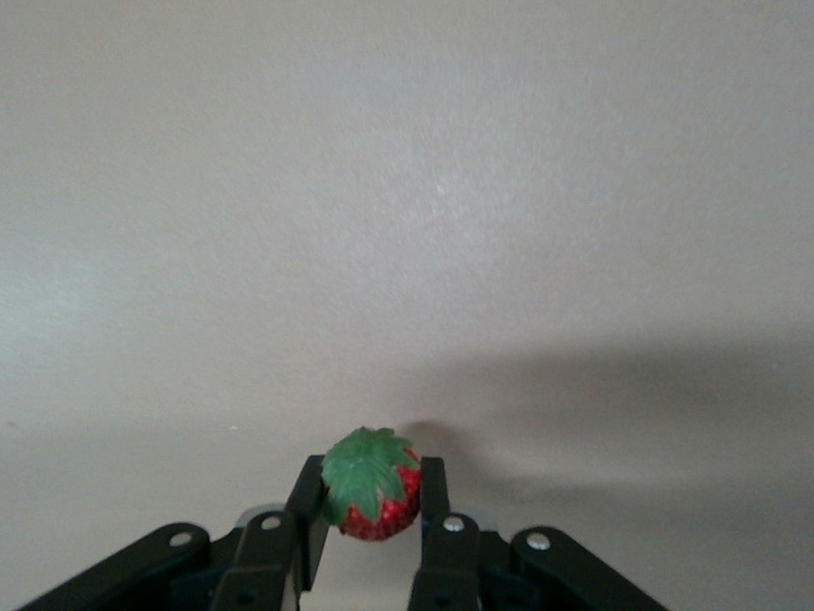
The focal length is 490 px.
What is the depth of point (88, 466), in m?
0.214
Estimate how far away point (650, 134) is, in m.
0.153
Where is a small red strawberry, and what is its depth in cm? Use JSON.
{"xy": [373, 499], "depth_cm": 13.5}
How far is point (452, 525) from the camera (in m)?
0.116
